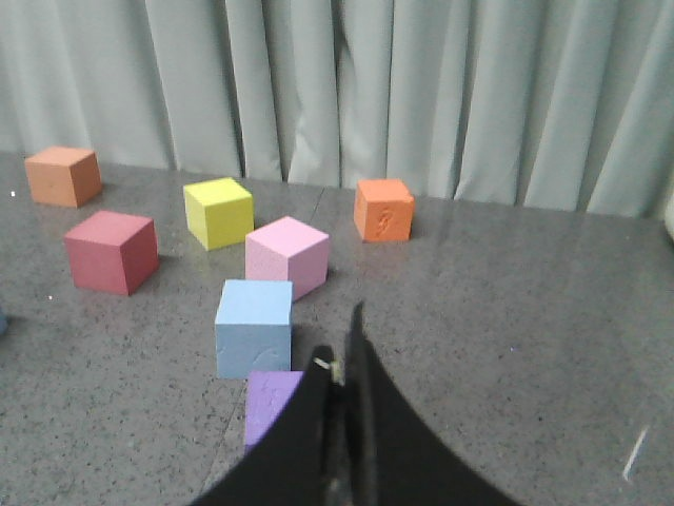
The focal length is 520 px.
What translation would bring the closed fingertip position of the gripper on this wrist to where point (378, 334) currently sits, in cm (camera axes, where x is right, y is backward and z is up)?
(4.0, -37.5, -5.7)

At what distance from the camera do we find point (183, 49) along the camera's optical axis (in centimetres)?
71.2

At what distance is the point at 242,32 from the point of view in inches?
27.17

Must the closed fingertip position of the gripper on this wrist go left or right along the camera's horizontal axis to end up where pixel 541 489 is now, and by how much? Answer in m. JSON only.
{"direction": "right", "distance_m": 0.140}

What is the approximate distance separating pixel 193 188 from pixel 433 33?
1.189ft

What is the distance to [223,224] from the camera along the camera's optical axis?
0.600 m

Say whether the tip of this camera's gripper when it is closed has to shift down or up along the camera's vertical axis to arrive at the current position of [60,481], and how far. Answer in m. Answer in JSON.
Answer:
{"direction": "down", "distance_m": 0.126}

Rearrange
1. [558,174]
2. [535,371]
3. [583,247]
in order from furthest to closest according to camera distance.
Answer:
[558,174] → [583,247] → [535,371]

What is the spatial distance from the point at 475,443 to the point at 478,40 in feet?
1.649

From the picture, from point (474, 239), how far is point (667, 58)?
0.319 meters

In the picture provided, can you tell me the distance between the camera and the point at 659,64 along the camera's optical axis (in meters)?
0.642

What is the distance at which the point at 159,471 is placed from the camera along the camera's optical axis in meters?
0.354

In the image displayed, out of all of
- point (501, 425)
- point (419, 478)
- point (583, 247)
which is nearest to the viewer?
point (419, 478)

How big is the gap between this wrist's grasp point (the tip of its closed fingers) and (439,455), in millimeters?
46

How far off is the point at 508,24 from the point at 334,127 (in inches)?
10.23

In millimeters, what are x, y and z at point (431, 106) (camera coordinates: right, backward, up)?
(136, -724, 186)

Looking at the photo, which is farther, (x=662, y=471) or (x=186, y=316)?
(x=186, y=316)

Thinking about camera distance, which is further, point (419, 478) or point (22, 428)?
point (22, 428)

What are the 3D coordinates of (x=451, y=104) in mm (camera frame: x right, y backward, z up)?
(161, -714, 186)

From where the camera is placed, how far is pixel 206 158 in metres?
0.793

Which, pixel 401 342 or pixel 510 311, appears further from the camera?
pixel 510 311

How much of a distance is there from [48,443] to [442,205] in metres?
0.560

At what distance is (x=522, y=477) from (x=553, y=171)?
483mm

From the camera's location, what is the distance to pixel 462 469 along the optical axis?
0.068m

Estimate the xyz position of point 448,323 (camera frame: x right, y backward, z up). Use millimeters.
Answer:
(113, -512, -81)

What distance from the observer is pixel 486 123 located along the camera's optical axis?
0.707 m

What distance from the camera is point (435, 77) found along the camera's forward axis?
70.3 cm
